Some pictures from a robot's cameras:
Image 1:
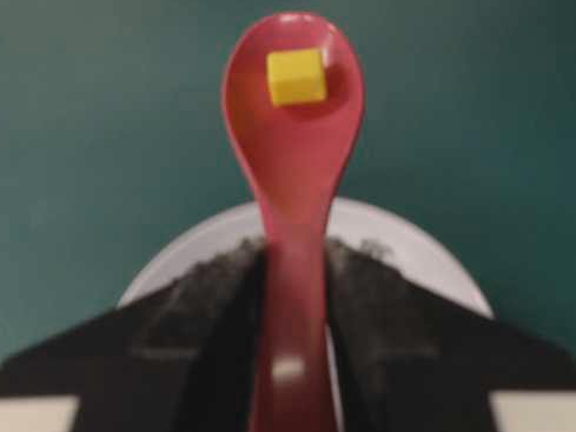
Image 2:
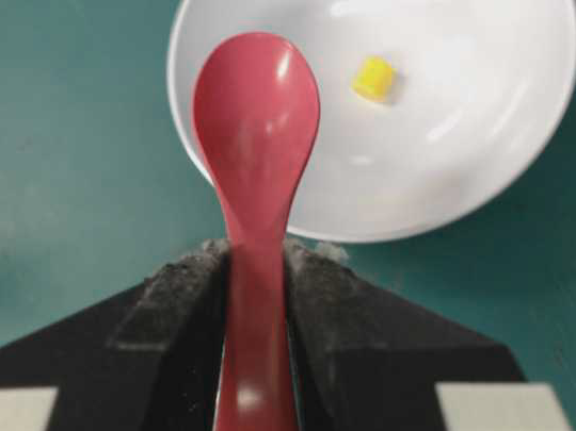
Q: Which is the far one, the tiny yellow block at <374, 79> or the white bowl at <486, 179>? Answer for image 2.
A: tiny yellow block
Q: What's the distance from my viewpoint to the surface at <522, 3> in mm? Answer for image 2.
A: 268
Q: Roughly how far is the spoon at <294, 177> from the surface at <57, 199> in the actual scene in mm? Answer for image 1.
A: 261
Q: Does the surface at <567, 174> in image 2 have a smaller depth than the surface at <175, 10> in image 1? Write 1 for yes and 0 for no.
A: 1
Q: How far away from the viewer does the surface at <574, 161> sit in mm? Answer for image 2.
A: 302
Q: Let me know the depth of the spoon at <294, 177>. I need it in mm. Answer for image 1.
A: 172
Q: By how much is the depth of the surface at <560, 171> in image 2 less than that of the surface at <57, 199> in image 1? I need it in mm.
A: 100
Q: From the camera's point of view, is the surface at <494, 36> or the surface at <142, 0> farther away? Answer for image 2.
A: surface at <142, 0>
